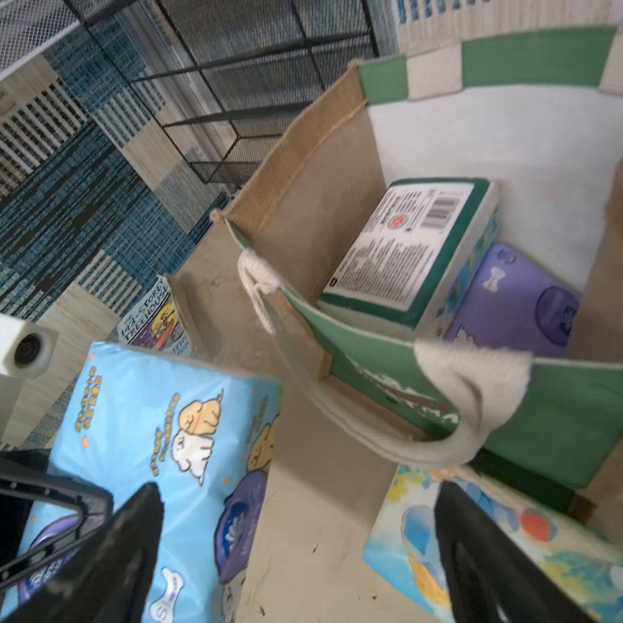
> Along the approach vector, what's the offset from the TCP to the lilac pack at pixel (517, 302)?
19.3 cm
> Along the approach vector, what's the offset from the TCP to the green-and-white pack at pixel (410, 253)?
19.3 cm
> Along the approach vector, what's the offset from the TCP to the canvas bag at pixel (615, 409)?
3.3 cm
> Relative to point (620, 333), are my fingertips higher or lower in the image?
lower
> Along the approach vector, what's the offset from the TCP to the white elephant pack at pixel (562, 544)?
6.9 cm
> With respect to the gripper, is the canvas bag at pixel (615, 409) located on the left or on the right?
right
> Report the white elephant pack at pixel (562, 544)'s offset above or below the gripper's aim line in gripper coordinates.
12.6 cm down
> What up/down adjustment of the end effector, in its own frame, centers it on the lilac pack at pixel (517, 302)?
3.4 cm down
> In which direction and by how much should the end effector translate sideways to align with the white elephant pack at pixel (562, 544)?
15.9 cm to the right
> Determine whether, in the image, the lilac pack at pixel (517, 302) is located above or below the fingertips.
above
